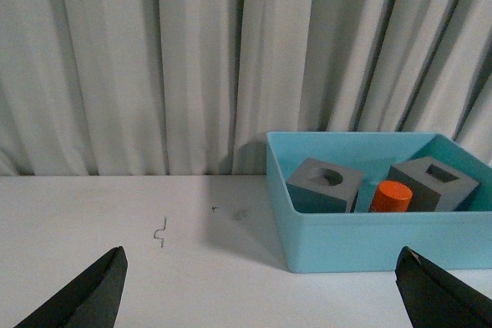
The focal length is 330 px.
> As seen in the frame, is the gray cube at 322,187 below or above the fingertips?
above
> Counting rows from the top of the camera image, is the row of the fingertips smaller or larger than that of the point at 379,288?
smaller
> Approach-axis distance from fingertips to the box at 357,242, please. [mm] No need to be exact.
237
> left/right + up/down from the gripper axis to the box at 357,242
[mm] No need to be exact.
154 right / 199 down
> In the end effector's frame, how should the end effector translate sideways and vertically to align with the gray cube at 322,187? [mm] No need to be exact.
126 right / 168 down
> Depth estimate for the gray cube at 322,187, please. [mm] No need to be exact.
459
